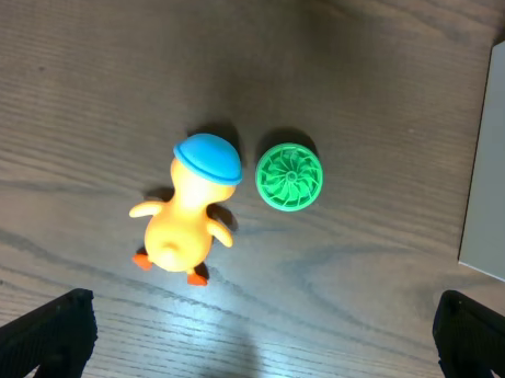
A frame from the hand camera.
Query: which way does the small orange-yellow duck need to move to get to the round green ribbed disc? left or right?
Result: Right.
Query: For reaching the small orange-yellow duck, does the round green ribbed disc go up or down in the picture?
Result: Down.
